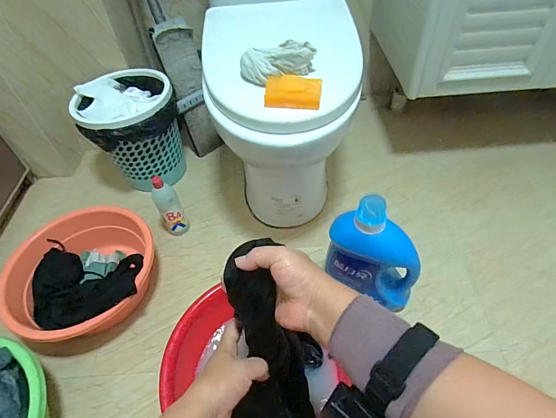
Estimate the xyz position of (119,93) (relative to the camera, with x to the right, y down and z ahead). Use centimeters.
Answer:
(-43.5, -31.8, 94.9)

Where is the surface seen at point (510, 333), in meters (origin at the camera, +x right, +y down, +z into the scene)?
(0.500, 0.269, 0.743)

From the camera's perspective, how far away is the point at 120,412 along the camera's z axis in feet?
2.28

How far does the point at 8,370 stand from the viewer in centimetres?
65.4

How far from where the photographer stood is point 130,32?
101.6 centimetres

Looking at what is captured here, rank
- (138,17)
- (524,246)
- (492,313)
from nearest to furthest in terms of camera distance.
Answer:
1. (492,313)
2. (524,246)
3. (138,17)

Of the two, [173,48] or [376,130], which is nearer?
[173,48]

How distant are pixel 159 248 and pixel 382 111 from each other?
0.87 m

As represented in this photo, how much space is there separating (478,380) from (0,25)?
1.19m

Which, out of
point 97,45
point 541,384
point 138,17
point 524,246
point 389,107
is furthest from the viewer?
point 389,107

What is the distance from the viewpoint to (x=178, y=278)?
893 mm

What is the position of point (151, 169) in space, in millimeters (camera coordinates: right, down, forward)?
(-363, -114, 992)

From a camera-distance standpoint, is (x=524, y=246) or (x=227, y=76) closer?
(x=227, y=76)

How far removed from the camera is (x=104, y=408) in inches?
27.62

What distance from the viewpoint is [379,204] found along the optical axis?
63.9 cm

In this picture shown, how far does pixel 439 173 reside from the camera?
103.0 centimetres

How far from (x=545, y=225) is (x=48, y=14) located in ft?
4.58

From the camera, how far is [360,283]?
28.90 inches

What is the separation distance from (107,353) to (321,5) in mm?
958

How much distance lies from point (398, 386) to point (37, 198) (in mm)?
1169

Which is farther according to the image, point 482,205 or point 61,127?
point 61,127

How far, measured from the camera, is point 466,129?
1.14 m

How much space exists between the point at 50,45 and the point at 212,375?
103.1 centimetres
